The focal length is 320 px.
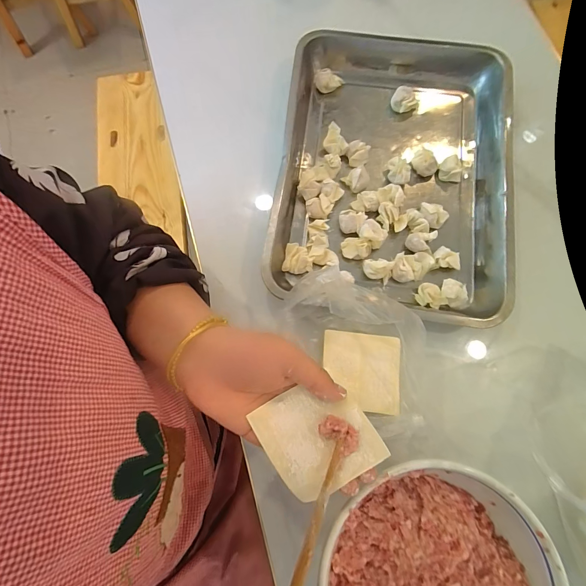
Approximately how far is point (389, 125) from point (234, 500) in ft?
2.019

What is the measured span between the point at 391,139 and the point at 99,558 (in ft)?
1.741

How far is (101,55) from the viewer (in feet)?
4.156

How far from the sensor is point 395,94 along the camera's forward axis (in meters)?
0.420

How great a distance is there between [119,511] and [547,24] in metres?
1.197

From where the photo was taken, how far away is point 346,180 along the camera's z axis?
1.366 feet

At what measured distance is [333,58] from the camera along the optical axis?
1.445ft

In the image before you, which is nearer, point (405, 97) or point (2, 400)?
point (2, 400)

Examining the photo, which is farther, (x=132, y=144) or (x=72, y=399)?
(x=132, y=144)

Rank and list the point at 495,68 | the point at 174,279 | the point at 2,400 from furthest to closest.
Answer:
the point at 495,68
the point at 174,279
the point at 2,400

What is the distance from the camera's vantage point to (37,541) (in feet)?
0.511

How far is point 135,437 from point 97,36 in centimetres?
161.6

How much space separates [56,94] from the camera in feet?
3.884

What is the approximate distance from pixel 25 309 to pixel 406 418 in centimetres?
30.4

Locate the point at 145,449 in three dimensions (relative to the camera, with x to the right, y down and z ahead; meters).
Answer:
(-0.104, 0.111, 0.225)

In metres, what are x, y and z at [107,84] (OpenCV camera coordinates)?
(-0.446, -0.502, 0.764)

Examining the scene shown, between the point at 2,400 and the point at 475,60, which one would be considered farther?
the point at 475,60

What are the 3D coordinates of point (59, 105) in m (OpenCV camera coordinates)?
(-0.857, -0.689, 1.169)

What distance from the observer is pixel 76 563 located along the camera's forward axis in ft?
0.574

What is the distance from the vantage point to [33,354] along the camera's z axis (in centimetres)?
16.7

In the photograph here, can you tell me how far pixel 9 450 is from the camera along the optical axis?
0.486ft

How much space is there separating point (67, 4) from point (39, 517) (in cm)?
159.7

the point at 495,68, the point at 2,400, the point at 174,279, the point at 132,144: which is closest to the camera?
the point at 2,400
